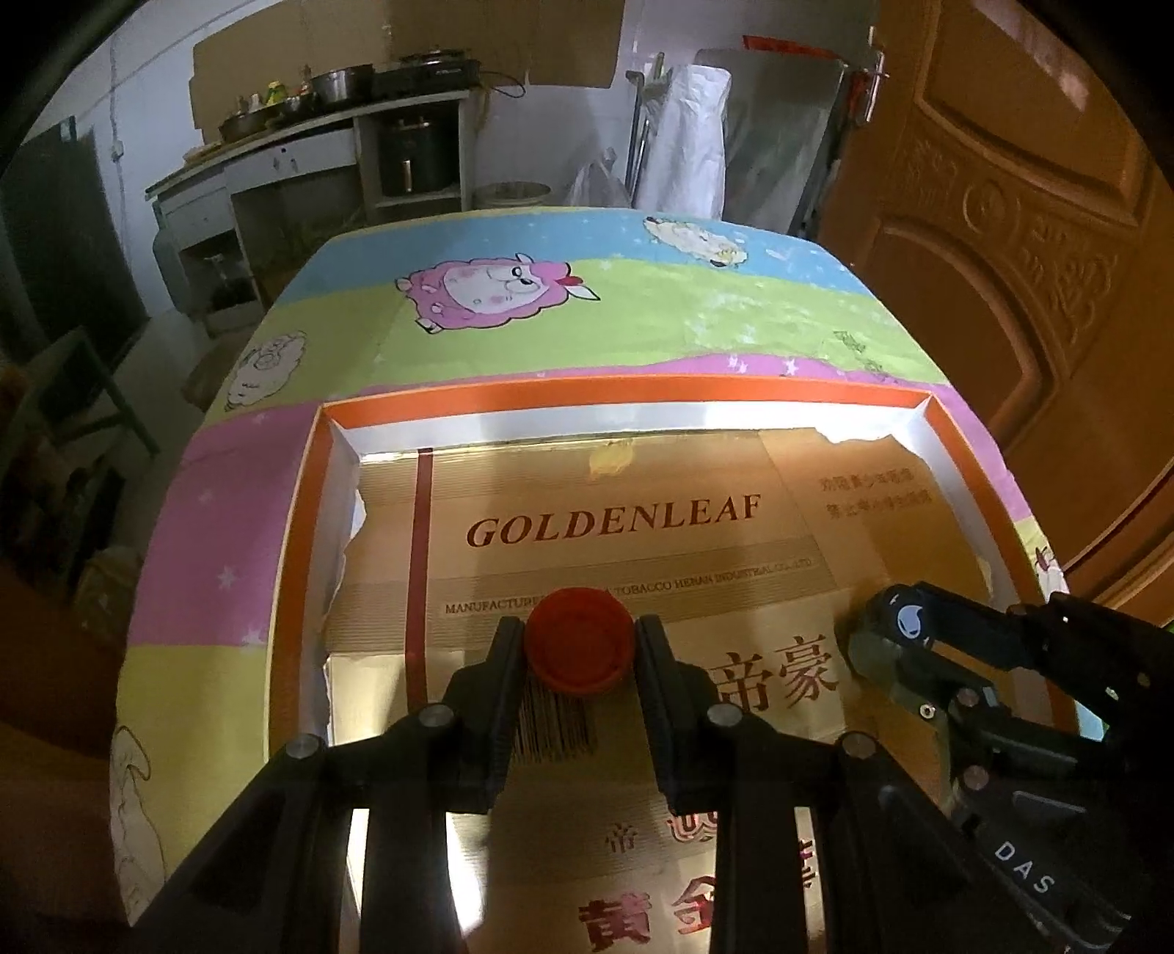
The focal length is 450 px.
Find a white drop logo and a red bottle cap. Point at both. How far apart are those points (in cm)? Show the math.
White drop logo: at (910, 614), depth ≈ 12.1 cm
Red bottle cap: at (580, 637), depth ≈ 11.7 cm
Difference in the image plane ≈ 11.3 cm
Depth difference = 12.1 - 11.7 = 0.4 cm
Total distance = √(difference in the image plane² + depth difference²) = √(11.3² + 0.4²) = 11.3 cm
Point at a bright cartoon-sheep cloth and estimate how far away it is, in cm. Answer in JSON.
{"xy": [548, 293], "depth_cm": 26.1}
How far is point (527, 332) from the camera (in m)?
0.234
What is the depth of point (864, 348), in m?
0.270
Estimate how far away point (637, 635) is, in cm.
11.2
